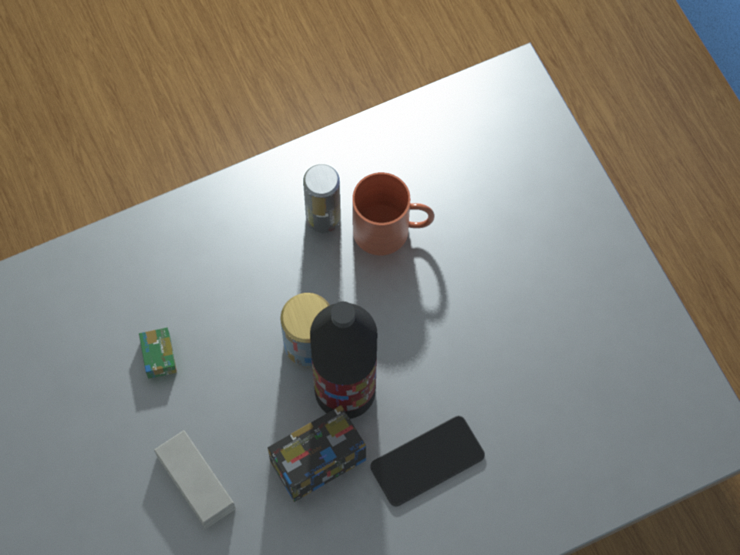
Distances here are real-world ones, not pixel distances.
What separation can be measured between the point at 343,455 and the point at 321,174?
401 mm

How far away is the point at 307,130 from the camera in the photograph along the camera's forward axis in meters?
3.11

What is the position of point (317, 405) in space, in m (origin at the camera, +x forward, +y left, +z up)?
(2.218, 0.074, -0.182)

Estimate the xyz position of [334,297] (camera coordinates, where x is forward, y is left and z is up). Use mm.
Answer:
(2281, 51, -29)

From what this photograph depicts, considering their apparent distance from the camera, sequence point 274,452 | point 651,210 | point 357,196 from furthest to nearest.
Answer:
point 651,210 → point 357,196 → point 274,452

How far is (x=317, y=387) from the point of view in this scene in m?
2.14

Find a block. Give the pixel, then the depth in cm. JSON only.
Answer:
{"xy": [195, 479], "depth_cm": 213.8}

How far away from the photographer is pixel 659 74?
3.16m

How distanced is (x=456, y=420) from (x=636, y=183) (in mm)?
1034

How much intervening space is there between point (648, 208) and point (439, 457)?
1.05 meters

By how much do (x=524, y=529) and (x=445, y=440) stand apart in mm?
164

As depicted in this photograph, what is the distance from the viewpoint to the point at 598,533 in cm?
215.0

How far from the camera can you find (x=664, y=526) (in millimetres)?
2810

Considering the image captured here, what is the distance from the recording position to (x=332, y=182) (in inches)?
86.74

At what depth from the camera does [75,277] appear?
229.0cm

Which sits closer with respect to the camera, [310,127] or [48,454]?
[48,454]

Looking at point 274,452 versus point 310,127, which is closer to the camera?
point 274,452

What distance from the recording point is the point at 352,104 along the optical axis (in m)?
3.13

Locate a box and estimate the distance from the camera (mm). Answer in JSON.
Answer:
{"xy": [157, 352], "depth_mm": 2216}
